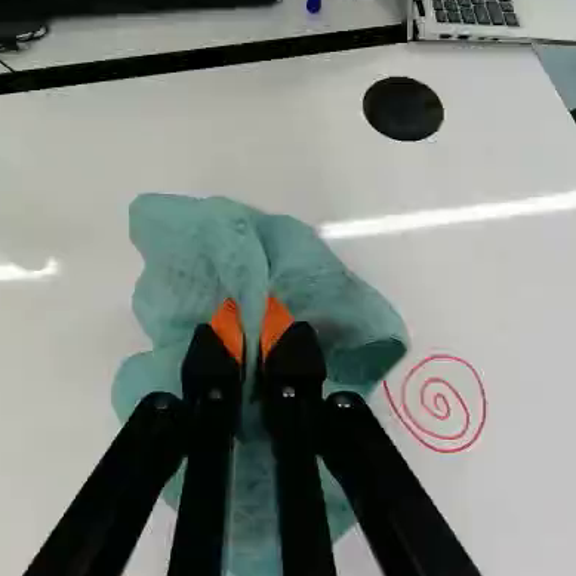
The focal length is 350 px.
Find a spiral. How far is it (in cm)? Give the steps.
Position in the image: (440, 399)
Edges: (405, 429), (481, 379)
Apparent span = √((481 - 405)² + (429 - 379)²) = 91 px
True span ≈ 7.9 cm
Depth = focal length · true span / apparent span = 350 · 7.9 / 91 = 30.4 cm
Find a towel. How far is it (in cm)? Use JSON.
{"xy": [245, 253], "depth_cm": 16.8}
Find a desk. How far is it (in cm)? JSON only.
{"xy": [190, 30], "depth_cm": 43.3}
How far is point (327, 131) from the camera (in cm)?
38.8
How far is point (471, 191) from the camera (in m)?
0.361
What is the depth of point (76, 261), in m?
0.335
